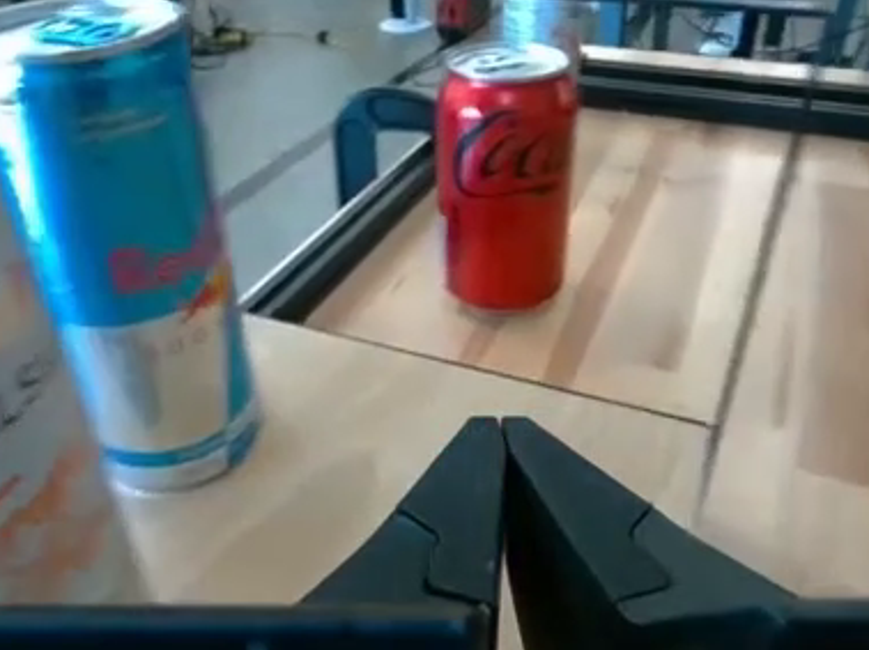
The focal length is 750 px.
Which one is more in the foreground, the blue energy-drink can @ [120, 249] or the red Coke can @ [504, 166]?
the blue energy-drink can
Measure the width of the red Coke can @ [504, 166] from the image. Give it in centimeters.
6.3 cm
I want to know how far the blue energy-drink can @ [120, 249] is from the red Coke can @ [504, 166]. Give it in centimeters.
19.5 cm
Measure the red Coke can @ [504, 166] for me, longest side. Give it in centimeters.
12.7 cm
